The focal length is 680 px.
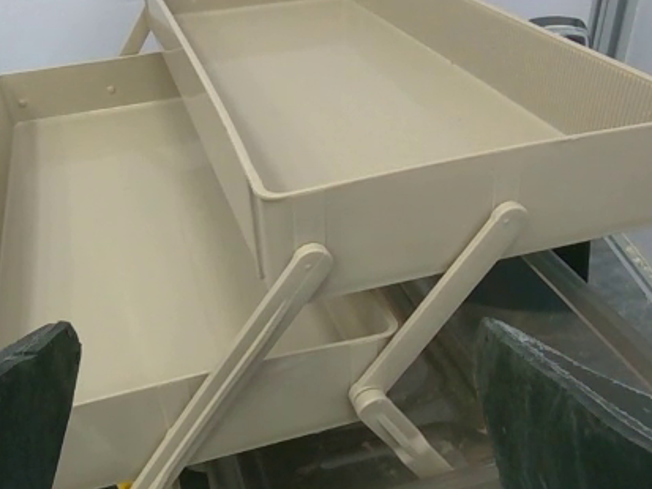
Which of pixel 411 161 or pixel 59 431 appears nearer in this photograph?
pixel 59 431

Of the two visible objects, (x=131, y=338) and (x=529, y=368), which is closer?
(x=529, y=368)

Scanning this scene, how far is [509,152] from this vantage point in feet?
0.725

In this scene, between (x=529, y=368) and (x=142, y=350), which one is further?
(x=142, y=350)

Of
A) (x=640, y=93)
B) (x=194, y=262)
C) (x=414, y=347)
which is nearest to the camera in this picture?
(x=414, y=347)

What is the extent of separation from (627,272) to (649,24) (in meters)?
0.216

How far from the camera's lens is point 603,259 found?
610mm

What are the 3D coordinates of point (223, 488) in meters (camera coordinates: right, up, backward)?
(-0.041, -0.098, -0.269)

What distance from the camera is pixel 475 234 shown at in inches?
9.14

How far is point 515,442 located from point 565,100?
0.228 meters

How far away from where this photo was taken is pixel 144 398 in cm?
22.7

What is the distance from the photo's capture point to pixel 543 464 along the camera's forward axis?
0.372ft

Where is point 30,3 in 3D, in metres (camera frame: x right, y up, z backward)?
(-0.276, 0.225, -0.620)

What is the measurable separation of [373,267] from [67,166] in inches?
12.00

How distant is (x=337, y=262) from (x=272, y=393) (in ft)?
0.191

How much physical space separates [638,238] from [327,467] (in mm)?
401

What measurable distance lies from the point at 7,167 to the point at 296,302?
12.22 inches

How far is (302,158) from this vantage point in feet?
1.058

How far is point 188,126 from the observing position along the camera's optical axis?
19.70 inches

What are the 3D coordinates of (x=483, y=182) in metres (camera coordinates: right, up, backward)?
(0.050, 0.020, -0.223)

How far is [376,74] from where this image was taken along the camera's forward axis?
0.408 metres

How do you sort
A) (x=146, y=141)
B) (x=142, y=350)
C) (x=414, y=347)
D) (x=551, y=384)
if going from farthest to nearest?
(x=146, y=141)
(x=142, y=350)
(x=414, y=347)
(x=551, y=384)

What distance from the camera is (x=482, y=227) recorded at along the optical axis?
0.232 meters
